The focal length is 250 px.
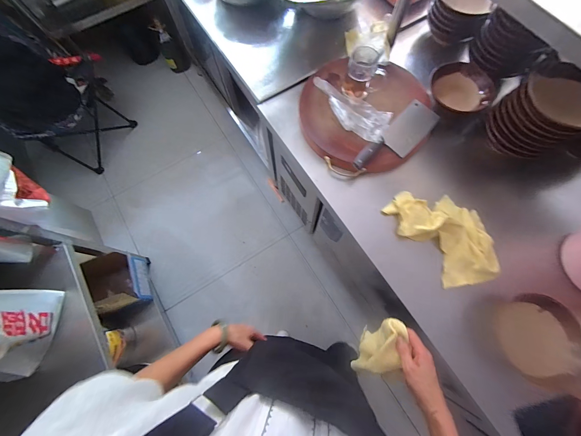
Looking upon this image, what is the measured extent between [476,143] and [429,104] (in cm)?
22.9

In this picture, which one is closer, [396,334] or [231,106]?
[396,334]

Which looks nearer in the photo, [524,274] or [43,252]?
[524,274]

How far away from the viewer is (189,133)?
6.739ft

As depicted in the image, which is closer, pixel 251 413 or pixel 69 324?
pixel 251 413

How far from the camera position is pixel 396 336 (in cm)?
47.7

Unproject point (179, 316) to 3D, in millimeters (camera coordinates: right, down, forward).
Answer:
(-646, 574, 1458)

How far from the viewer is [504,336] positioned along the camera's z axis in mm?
628

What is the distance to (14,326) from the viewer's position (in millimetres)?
650

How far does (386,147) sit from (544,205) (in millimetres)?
594

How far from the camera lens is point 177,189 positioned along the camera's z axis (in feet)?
6.304

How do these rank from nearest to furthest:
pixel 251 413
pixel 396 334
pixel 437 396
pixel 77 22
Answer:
pixel 251 413
pixel 437 396
pixel 396 334
pixel 77 22

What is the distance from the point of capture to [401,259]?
825 millimetres

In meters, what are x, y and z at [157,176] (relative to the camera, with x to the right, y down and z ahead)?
(-1.017, -0.321, 1.914)

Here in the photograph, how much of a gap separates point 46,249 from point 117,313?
1.575 feet

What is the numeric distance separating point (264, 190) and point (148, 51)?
141.3 cm

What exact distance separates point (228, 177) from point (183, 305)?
3.347 ft

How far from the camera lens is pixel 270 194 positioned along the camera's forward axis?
171.2 centimetres

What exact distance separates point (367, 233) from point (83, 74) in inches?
76.31

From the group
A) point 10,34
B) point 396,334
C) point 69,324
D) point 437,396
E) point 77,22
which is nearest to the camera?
point 437,396

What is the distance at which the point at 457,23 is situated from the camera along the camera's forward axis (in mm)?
840

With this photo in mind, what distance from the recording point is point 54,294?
0.791 m

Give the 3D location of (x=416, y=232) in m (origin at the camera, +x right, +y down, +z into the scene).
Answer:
(0.322, 0.037, 0.636)
